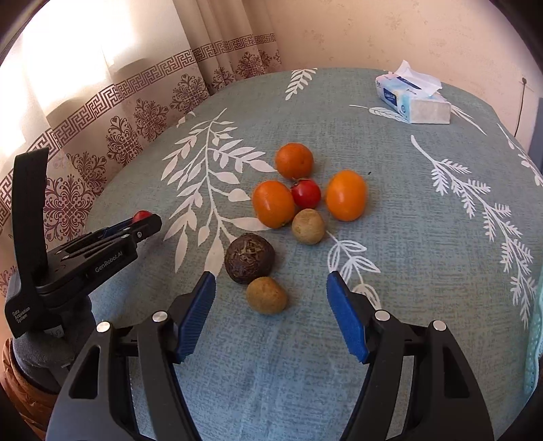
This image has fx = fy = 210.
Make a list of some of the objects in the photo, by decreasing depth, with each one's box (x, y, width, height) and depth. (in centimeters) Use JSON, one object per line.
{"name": "tissue pack", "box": [376, 73, 75, 51], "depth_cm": 20.7}
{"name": "orange fruit", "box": [275, 143, 39, 36], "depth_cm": 19.3}
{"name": "orange fruit", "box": [252, 180, 43, 49], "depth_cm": 16.5}
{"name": "orange fruit", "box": [325, 170, 43, 52], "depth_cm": 15.2}
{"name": "small brown potato", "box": [292, 209, 33, 36], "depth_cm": 15.0}
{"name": "dark brown dried fruit", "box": [224, 233, 51, 52], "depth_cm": 14.7}
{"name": "small brown potato", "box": [246, 277, 42, 37], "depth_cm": 12.6}

